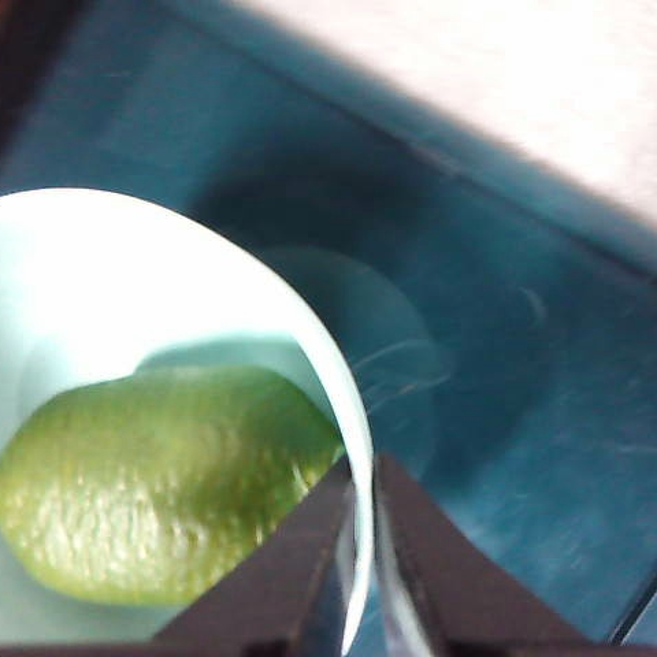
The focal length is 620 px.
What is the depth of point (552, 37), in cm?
17.0
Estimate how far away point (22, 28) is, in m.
0.195
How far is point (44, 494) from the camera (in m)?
0.123
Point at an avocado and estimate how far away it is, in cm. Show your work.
Position in the image: (162, 479)
Edge pixels: (35, 577), (269, 371)
Size in pixels = sqrt((269 - 35)^2 + (577 - 371)^2) = 312 px
Actual size ≈ 6.3 cm
Distance = focal length * actual size / size in pixels = 620 * 6.3 / 312 = 12.5 cm
